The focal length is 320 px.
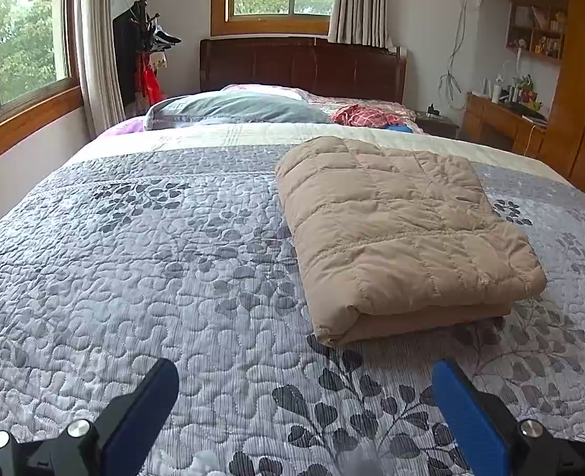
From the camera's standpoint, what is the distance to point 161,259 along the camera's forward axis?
355 mm

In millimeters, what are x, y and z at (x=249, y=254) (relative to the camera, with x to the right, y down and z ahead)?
(-49, 18, 366)

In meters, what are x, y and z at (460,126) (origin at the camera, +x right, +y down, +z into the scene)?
(1.648, -1.161, 2.772)

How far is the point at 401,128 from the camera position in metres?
1.647

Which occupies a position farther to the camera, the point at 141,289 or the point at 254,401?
the point at 141,289

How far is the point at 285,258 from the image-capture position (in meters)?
0.363

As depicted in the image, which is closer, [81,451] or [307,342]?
[81,451]

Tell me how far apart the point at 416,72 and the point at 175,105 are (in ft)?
7.891

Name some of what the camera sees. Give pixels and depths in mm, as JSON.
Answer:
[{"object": "dark headboard", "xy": [304, 67], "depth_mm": 2484}, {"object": "coat stand", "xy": [144, 35], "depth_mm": 1766}, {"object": "desk", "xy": [504, 119], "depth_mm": 2100}, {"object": "grey pillow", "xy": [240, 108], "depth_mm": 1066}, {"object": "tan quilted garment", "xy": [403, 234], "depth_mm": 265}, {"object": "grey leaf-patterned bedspread", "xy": [145, 272], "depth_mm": 334}]

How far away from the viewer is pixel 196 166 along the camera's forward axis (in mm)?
574

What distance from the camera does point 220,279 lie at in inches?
13.02

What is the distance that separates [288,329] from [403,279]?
0.113 meters

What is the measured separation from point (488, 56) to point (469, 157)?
2.751m

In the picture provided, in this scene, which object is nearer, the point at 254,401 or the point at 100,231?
the point at 254,401

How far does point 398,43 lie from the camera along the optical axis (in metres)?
2.422

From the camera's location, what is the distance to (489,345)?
0.861ft

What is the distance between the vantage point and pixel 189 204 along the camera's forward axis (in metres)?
0.462

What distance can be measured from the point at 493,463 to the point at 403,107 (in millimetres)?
2933
